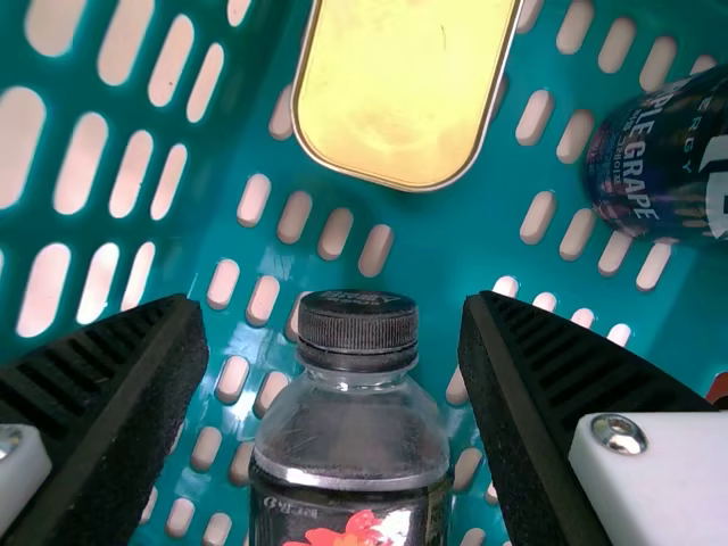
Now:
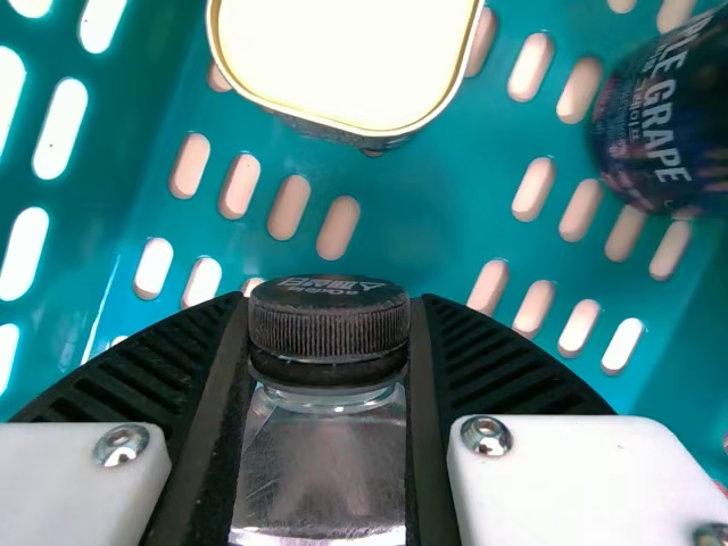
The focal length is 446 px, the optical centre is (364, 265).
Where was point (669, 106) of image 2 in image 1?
[641, 162]
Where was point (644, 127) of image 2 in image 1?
[624, 175]
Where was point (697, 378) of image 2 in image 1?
[677, 374]
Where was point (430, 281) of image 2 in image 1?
[450, 294]
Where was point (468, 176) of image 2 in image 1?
[483, 207]
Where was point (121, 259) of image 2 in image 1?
[197, 277]
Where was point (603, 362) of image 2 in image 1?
hidden
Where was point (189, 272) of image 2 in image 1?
[252, 287]
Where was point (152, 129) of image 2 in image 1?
[225, 171]
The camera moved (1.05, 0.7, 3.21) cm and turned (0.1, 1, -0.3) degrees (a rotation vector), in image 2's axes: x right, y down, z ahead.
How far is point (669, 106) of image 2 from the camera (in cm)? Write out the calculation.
Same point in image 1: (641, 162)
Lens distortion: small
Without the rotation = (641, 162) rotated by (-0.1, -1, 0.3) degrees = (631, 165)
Parallax in y = 165 − 106 = 59 px
Pixels from centre = 165 − 265 = -100 px
Depth = (focal length × move down − pixels from centre × move ahead) / parallax = (446 × 0.7 − (-100) × 3.21) / 59 = (312.2 − (-321)) / 59 = 633.2 / 59 = 10.7 cm
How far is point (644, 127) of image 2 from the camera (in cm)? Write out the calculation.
Same point in image 1: (624, 175)
Lens distortion: small
Without the rotation = (624, 175) rotated by (-0.1, -1, 0.3) degrees = (614, 178)
Parallax in y = 178 − 127 = 51 px
Pixels from centre = 178 − 265 = -87 px
Depth = (focal length × move down − pixels from centre × move ahead) / parallax = (446 × 0.7 − (-87) × 3.21) / 51 = (312.2 − (-279.27)) / 51 = 591.47 / 51 = 11.6 cm
